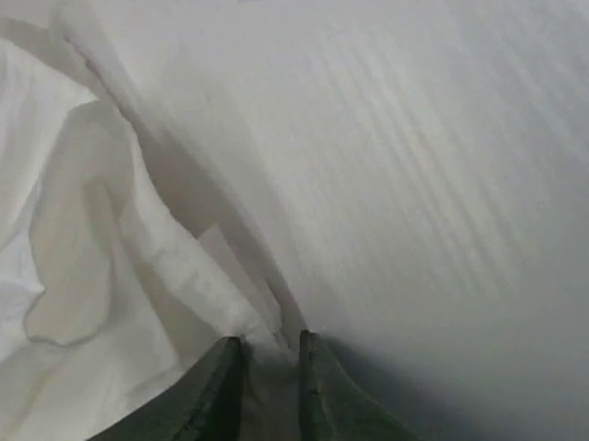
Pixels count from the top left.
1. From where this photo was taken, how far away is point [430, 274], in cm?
About 12.1 cm.
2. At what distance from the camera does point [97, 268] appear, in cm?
Maybe 17.4 cm.
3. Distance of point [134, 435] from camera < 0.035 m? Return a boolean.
false
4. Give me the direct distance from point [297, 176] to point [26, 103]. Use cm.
approx 12.0 cm
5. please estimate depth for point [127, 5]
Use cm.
Point [127, 5] sits about 18.9 cm away.
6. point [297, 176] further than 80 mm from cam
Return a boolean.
true
